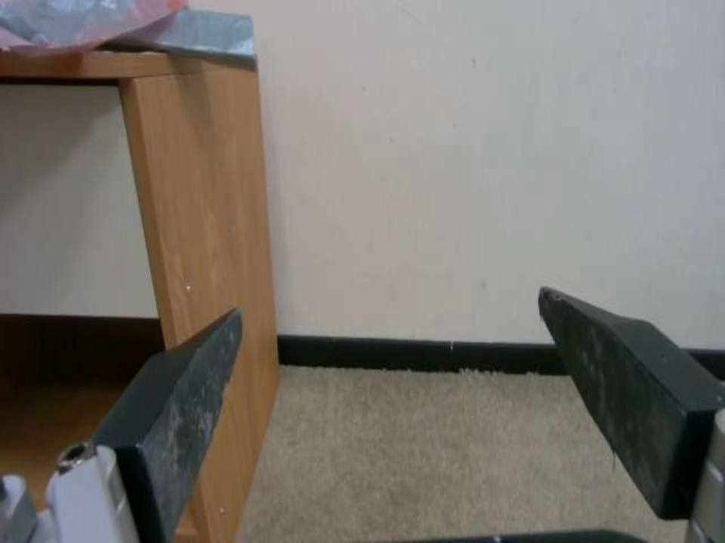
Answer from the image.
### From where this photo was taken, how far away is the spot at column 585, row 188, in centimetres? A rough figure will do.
approximately 65 cm

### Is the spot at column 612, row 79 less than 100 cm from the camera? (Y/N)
Y

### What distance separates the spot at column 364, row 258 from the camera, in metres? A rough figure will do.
approximately 0.69 m

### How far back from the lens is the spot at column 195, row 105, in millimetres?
approximately 366 mm

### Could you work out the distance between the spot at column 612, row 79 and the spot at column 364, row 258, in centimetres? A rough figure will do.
approximately 46 cm

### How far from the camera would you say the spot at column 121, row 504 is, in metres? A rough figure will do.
approximately 0.07 m

